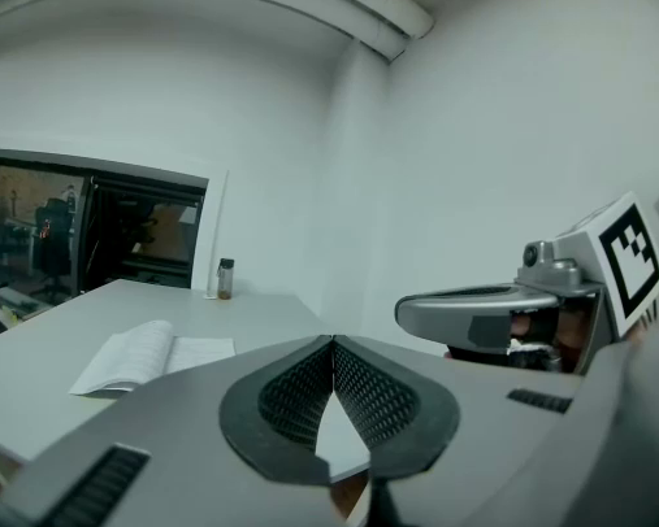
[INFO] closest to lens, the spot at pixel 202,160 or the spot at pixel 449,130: spot at pixel 449,130
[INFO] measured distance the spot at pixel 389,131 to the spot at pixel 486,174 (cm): 63
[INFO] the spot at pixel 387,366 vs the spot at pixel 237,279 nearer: spot at pixel 387,366
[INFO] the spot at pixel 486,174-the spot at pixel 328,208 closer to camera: spot at pixel 486,174
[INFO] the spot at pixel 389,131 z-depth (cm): 91
